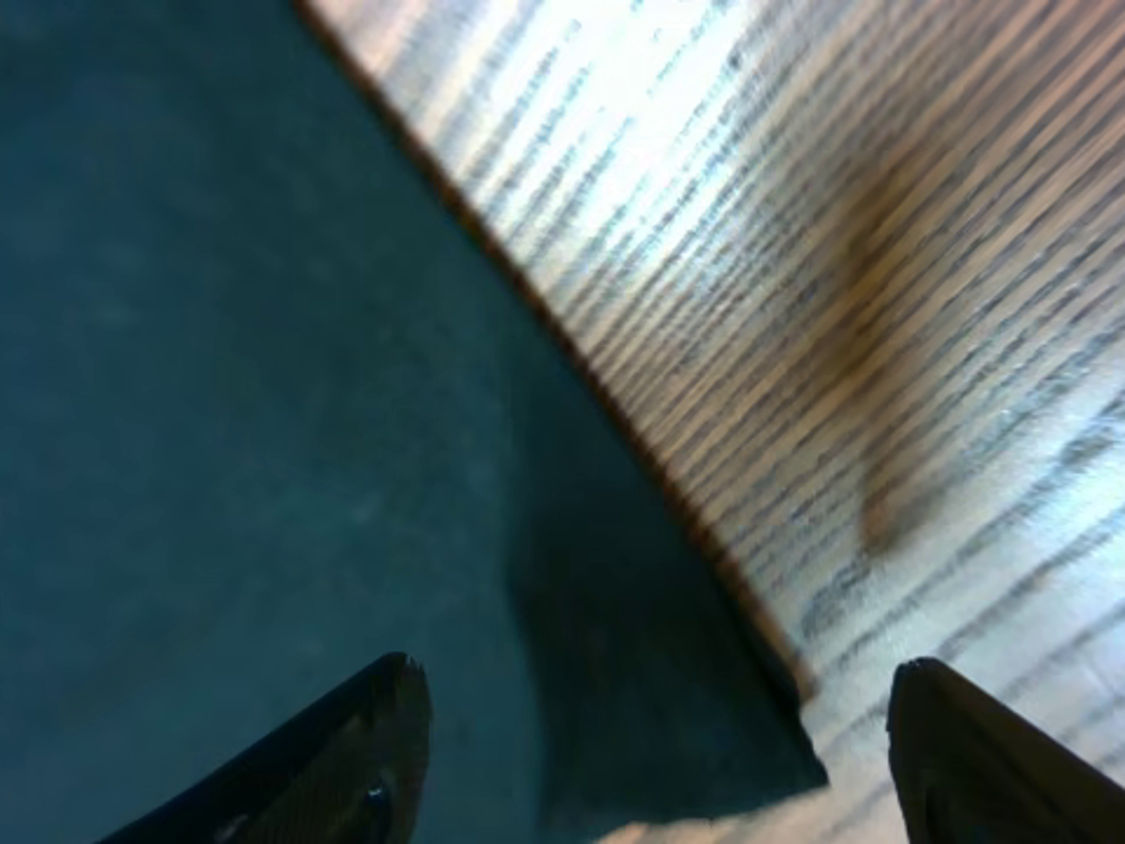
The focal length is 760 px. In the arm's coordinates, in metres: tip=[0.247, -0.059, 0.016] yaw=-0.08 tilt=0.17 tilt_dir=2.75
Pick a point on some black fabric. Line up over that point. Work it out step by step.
Black fabric: at (280, 472)
Spot straight below the gripper: (682, 583)
Offset right in the image ≈ -0.067 m
Offset up in the image ≈ 0.013 m
Image right, in the arm's axes = (cos(yaw), sin(yaw)) = (cos(-0.08), sin(-0.08)) = (0.997, -0.080)
Image up, in the arm's axes = (-sin(yaw), cos(yaw)) = (0.080, 0.997)
Move = offset right × image right + offset up × image up = -0.067 × (0.997, -0.080) + 0.013 × (0.080, 0.997) = (-0.066, 0.018) m
Target = tip + move = (0.247, -0.059) + (-0.066, 0.018) = (0.181, -0.041) m
Length of the move = √((-0.066)² + 0.018²) = 0.068 m
Lined up already (within 0.02 m)? 0.068 ≥ 0.02, so no
